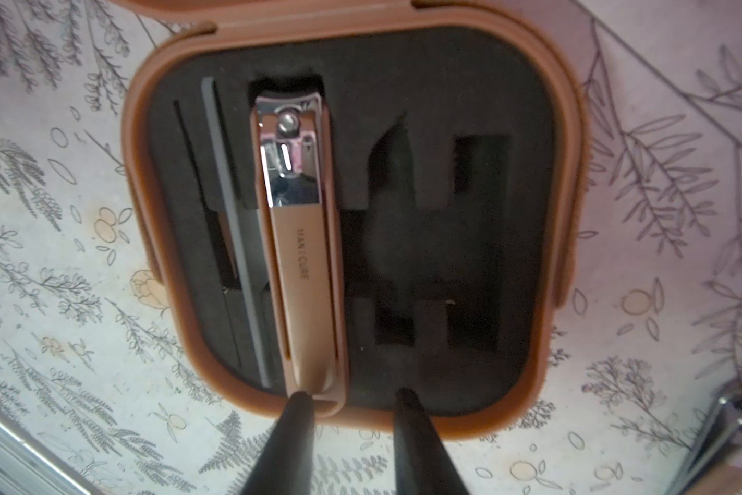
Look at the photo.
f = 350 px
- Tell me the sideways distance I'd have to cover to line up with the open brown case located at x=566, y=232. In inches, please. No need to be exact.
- 2 inches to the right
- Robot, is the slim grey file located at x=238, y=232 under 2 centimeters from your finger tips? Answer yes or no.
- no
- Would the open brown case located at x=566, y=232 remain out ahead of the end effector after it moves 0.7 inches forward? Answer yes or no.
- no
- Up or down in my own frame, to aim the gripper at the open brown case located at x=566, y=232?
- up
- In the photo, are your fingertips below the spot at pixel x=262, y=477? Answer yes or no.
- no
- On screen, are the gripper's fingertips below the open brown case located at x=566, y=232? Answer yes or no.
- yes
